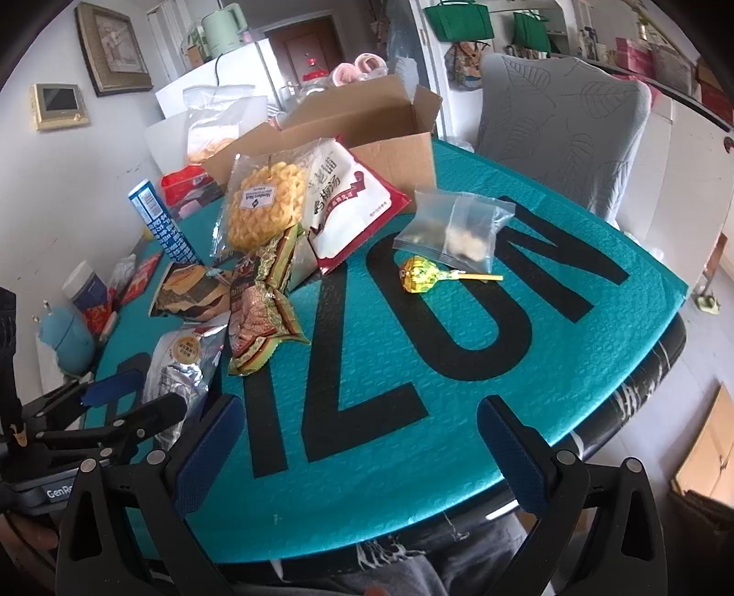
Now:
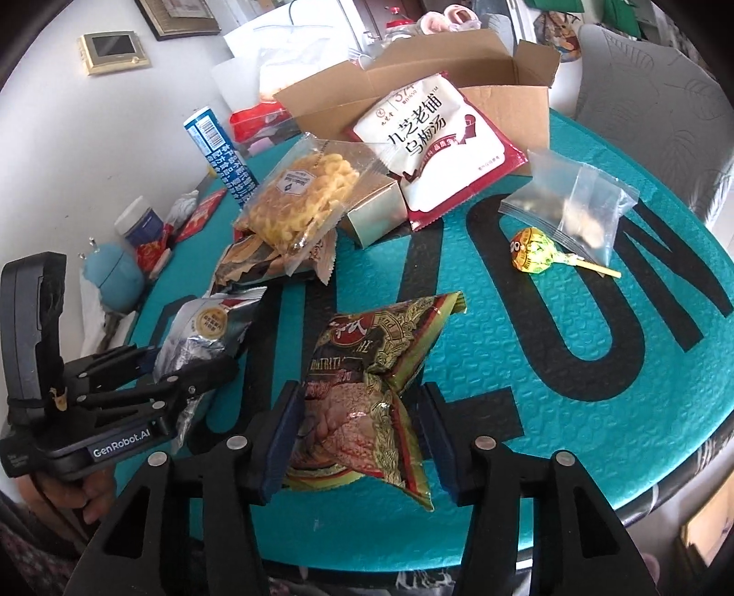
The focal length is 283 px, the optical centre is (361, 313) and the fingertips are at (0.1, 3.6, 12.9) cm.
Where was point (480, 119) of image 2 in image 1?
[368, 174]
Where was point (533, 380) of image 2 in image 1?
[429, 373]
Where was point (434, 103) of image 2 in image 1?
[330, 165]
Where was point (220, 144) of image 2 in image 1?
[159, 213]
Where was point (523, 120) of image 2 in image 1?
[409, 165]
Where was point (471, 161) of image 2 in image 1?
[363, 210]
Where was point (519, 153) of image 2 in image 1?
[404, 196]
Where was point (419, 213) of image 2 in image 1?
[326, 260]
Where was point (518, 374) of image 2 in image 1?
[416, 371]
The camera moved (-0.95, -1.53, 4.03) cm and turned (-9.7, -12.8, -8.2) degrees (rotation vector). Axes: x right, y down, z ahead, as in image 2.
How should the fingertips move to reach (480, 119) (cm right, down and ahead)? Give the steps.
Match in image 1: (368, 174)
Lens distortion: too large to triangulate
Estimated depth ≈ 14.0 cm
Right of the camera ≈ 7.7 cm
Down from the camera ≈ -12.6 cm
From the fingertips = (right, down, depth) - fingertips = (7.7, -12.6, 14.0) - (0.1, 3.6, 12.9) = (7.6, -16.2, 1.1) cm
Between the fingers? no
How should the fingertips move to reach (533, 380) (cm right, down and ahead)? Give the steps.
Match in image 1: (429, 373)
Lens distortion: too large to triangulate
Estimated depth ≈ 11.5 cm
Right of the camera ≈ 8.2 cm
Down from the camera ≈ 3.2 cm
From the fingertips = (right, down, depth) - fingertips = (8.2, 3.2, 11.5) - (0.1, 3.6, 12.9) = (8.1, -0.4, -1.4) cm
Between the fingers? no
